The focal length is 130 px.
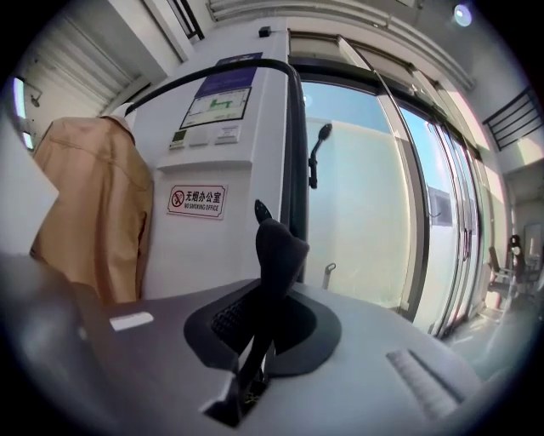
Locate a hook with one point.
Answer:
(319, 146)

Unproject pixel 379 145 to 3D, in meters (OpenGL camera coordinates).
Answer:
(0.832, 0.536, -0.731)

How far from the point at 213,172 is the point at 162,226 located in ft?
1.001

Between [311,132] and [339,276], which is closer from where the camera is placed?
[339,276]

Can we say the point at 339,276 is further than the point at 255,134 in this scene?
Yes

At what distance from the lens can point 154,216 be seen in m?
0.441

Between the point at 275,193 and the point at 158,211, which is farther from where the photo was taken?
the point at 158,211

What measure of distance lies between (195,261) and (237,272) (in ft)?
0.518

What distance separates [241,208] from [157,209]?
1.275 feet

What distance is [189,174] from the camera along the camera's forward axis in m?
0.447

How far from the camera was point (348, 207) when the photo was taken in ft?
2.310

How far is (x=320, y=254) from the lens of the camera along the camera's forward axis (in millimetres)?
686

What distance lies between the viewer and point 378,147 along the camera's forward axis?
0.730 metres

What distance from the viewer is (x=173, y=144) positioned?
1.364ft

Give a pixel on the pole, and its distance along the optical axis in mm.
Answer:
[297,146], 160 mm

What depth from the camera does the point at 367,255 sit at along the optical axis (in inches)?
25.95

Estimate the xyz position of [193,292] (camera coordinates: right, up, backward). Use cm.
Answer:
(-27.6, -27.6, -38.1)

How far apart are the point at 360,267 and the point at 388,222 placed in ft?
1.153

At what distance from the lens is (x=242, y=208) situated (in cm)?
40.6
